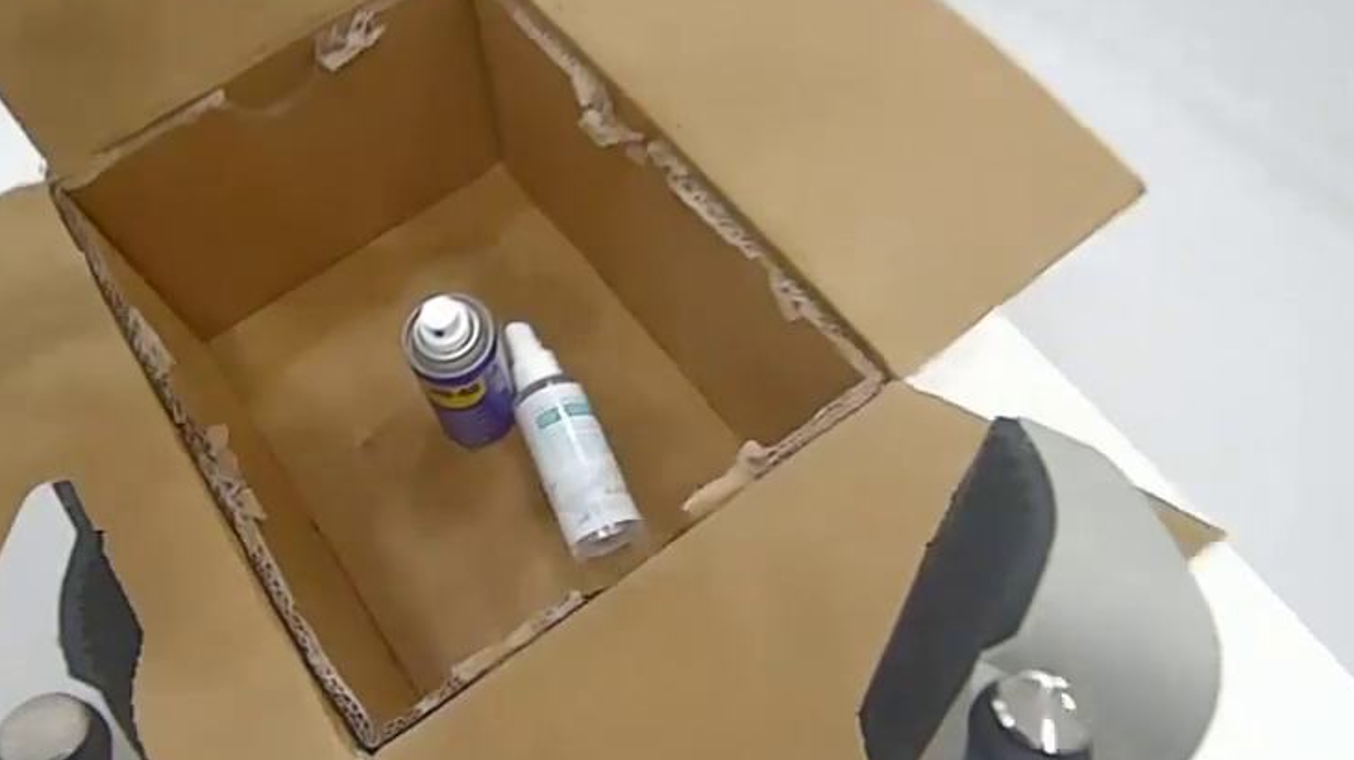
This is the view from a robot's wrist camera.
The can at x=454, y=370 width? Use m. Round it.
0.04
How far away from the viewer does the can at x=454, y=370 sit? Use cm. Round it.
41
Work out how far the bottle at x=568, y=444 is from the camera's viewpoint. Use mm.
455
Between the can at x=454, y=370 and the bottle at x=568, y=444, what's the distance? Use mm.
76
